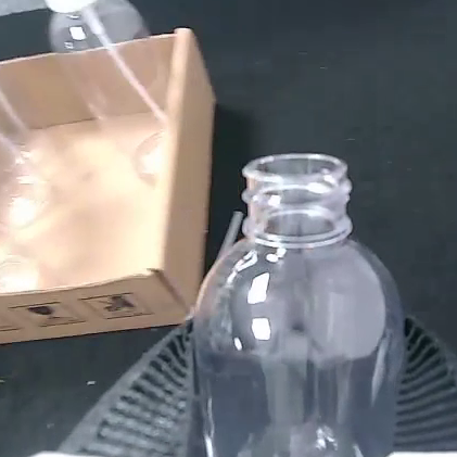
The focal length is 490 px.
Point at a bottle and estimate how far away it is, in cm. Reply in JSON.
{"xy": [93, 18], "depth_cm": 20.5}
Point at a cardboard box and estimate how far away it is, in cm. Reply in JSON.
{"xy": [115, 241], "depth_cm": 25.5}
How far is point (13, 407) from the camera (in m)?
0.22
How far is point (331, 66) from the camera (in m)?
0.29
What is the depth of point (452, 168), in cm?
24.3
